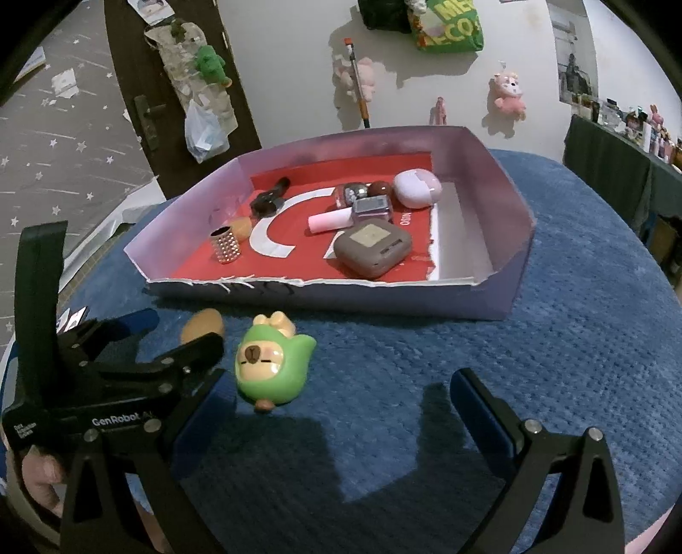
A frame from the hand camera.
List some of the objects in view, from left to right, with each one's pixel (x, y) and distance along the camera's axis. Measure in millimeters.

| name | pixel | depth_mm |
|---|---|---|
| white plastic bag | [206, 139] | 849 |
| silver studded cylinder | [225, 244] | 227 |
| tan egg-shaped object | [241, 227] | 261 |
| black hair clip | [267, 203] | 283 |
| green plush toy | [272, 361] | 119 |
| pink plush toy | [344, 72] | 929 |
| pink white round toy | [417, 188] | 219 |
| purple cardboard box | [483, 228] | 195 |

